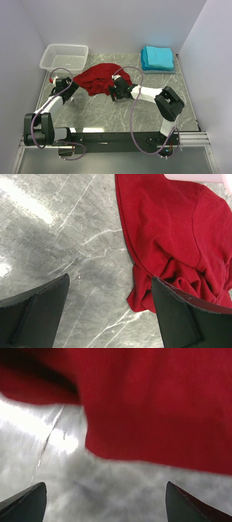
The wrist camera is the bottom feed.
How far should the end effector advance along its axis to be level with the red t-shirt @ (186, 390)?
3.6 centimetres
Identify whether the red t-shirt @ (186, 390) is left or right of the gripper in the image.
right
